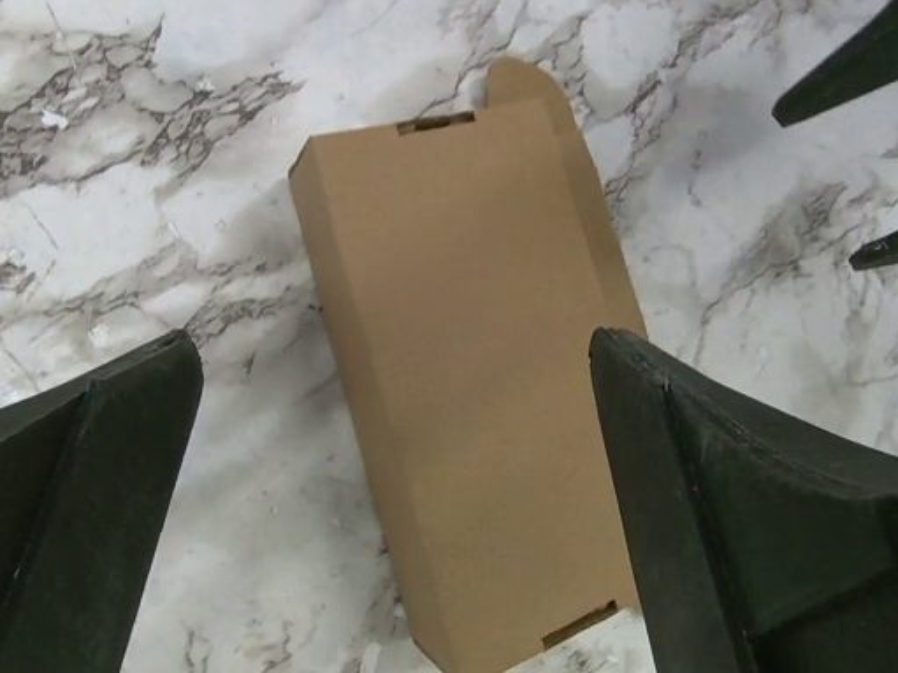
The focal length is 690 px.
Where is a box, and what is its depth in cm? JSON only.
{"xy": [463, 246], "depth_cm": 23.4}
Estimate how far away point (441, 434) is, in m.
0.220
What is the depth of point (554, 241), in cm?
24.8
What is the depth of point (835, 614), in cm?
6.5
